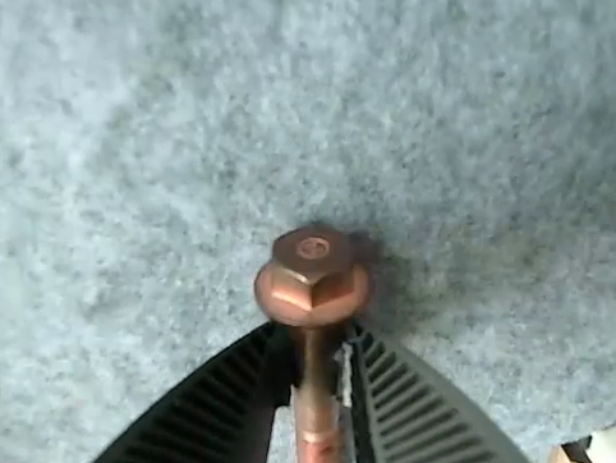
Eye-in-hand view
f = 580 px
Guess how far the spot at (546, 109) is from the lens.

101 millimetres

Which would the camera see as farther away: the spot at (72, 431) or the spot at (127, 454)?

The spot at (72, 431)

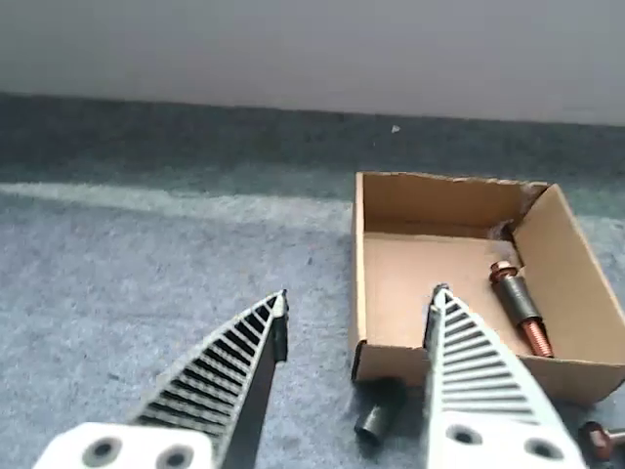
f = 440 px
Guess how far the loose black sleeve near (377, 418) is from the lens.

244 millimetres

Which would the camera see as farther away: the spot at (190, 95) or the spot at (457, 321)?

The spot at (190, 95)

